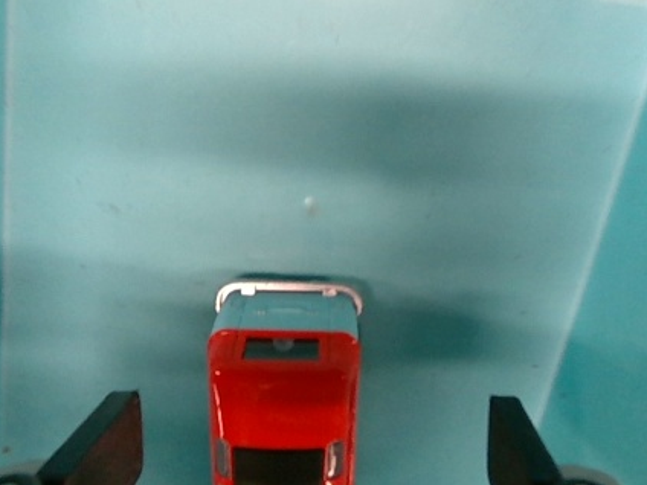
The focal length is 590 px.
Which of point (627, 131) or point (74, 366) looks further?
point (74, 366)

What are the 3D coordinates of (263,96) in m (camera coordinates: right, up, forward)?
(-0.020, 0.050, 0.199)

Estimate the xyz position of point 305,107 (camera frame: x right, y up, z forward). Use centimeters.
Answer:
(-0.6, 4.6, 20.0)

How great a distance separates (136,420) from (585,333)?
0.16 m

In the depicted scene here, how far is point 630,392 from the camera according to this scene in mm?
186

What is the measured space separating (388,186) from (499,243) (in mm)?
47

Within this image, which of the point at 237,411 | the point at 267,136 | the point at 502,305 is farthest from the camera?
the point at 502,305

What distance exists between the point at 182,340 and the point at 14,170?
0.282 ft

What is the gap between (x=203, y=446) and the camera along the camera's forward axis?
0.25 m

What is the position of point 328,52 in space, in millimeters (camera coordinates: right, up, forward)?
(2, 63, 193)

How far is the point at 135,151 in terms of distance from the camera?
0.678ft

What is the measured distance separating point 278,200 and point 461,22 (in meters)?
0.09

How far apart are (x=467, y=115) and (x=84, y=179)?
136mm

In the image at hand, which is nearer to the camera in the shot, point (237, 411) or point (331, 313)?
point (237, 411)

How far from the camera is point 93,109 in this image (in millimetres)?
202

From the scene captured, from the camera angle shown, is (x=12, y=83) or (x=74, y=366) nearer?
(x=12, y=83)

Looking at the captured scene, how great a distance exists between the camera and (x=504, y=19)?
187 millimetres

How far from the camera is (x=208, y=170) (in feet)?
0.68

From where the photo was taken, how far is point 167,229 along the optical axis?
8.54 inches

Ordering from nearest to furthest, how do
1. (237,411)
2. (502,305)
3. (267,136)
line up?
1. (237,411)
2. (267,136)
3. (502,305)

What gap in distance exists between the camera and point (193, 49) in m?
0.19

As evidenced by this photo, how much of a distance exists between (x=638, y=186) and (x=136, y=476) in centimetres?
17.6

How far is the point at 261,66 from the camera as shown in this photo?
195 mm
